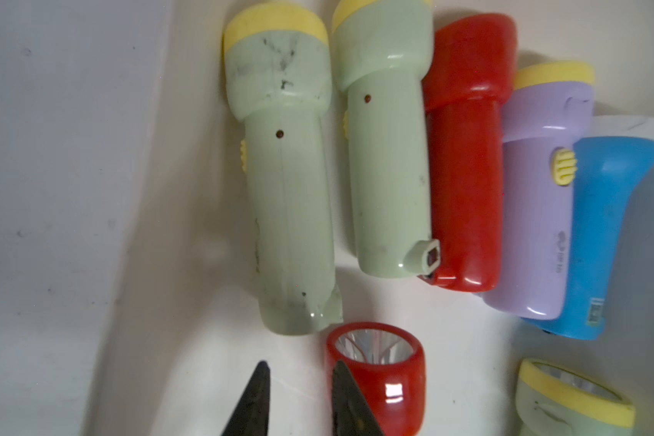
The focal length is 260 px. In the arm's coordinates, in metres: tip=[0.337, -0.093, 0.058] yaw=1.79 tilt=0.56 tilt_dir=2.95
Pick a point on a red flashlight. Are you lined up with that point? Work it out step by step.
Red flashlight: at (383, 382)
Where the gripper would land: (280, 330)
Offset right in the picture ~ 0.035 m
Offset up in the picture ~ -0.010 m
Picture right, in the arm's axes = (cos(yaw), sin(yaw)) = (cos(1.79), sin(1.79)) = (-0.217, 0.976)
Picture up, in the arm's axes = (-sin(yaw), cos(yaw)) = (-0.976, -0.217)
Move = offset right * picture right + offset up * picture up = 0.035 * (-0.217, 0.976) + (-0.010) * (-0.976, -0.217) = (0.002, 0.036) m
New position = tip + move = (0.337, -0.093) + (0.002, 0.036) = (0.339, -0.057) m
Distance to move = sqrt(0.002**2 + 0.036**2) = 0.036 m
Lined up (within 0.02 m)? 0.036 >= 0.02, so no
